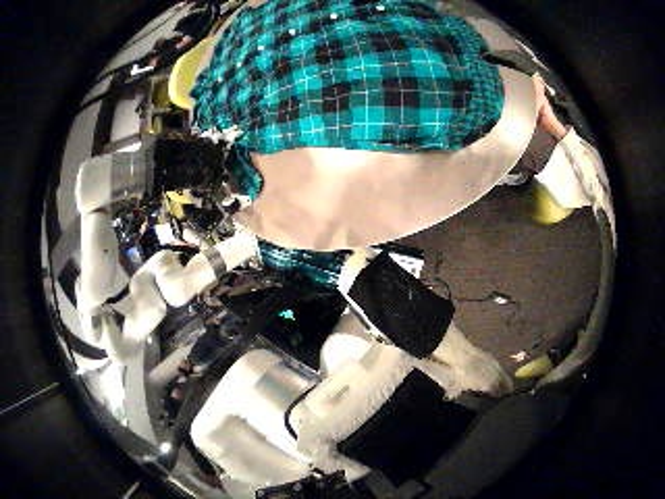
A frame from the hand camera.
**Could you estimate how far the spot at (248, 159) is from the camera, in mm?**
279

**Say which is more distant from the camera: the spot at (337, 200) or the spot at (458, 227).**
spot at (458, 227)

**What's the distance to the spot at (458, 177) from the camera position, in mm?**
141

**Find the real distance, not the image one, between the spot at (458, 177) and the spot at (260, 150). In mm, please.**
312

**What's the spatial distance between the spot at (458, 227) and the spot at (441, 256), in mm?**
210

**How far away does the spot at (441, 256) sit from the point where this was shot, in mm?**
847

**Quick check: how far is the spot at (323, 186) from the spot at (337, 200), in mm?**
33

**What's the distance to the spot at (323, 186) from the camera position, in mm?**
235

